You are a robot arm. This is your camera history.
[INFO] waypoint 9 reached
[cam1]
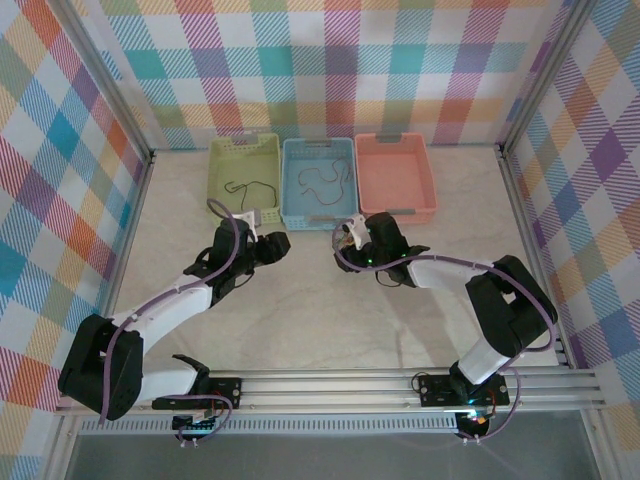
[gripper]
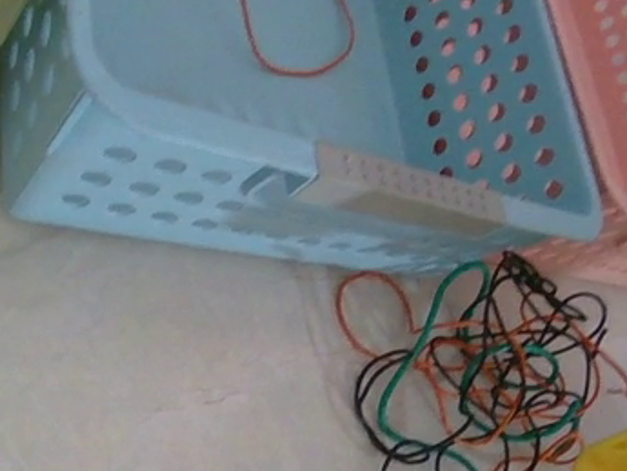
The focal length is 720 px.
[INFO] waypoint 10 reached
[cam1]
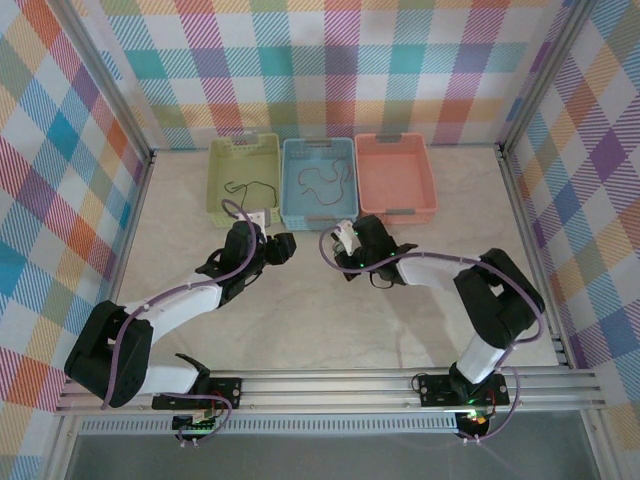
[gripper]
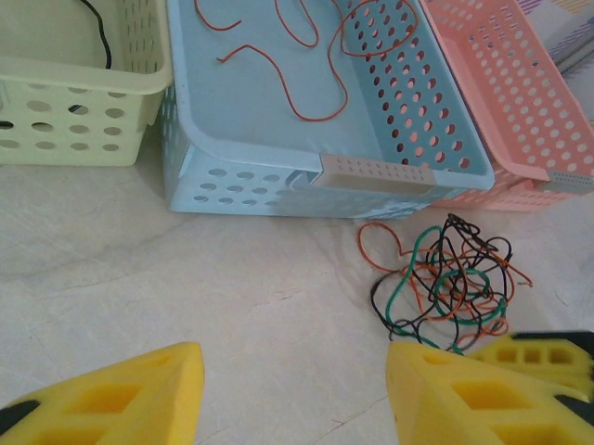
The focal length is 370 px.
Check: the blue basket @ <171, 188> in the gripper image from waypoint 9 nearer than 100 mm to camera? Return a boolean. False
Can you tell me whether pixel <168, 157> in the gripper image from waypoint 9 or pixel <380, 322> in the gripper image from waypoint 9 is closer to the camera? Pixel <168, 157> in the gripper image from waypoint 9 is closer to the camera.
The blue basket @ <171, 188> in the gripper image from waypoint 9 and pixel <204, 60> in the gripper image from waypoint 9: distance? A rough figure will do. The distance is about 107 mm.
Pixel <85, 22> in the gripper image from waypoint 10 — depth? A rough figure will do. Around 241 mm.
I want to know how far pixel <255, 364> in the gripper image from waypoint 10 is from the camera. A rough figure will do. Its depth is about 204 mm.
